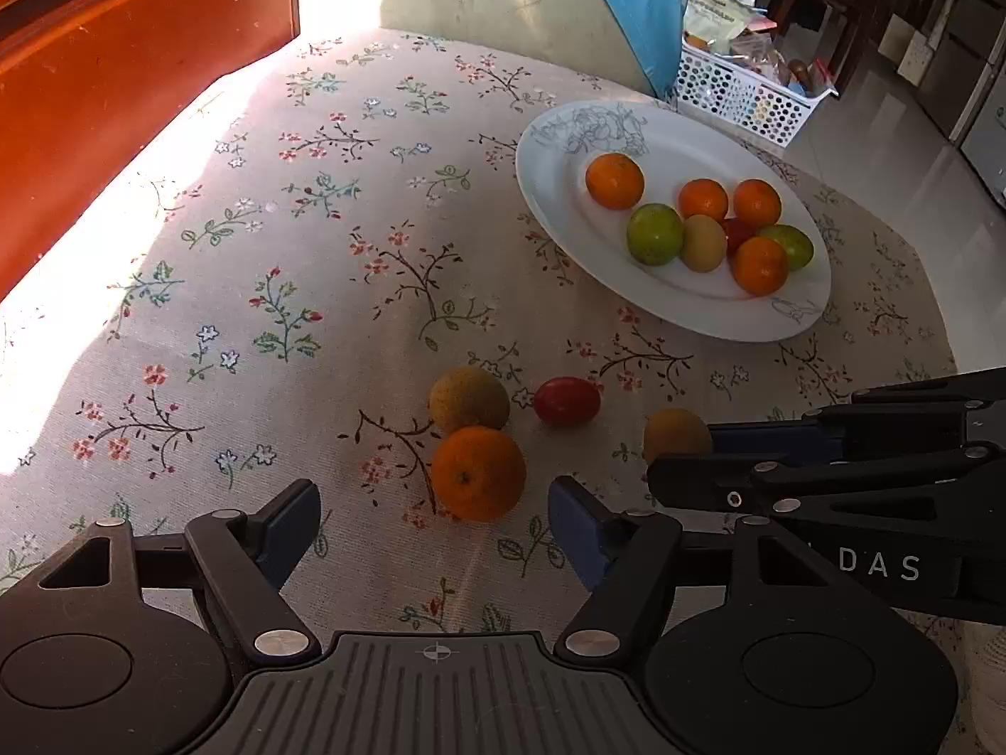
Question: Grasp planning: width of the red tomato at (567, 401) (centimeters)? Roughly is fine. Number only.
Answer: 2

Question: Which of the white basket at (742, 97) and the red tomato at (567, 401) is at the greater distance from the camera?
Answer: white basket

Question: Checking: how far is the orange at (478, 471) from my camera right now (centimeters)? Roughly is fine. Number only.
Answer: 17

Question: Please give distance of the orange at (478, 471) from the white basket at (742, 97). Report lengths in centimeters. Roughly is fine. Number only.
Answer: 127

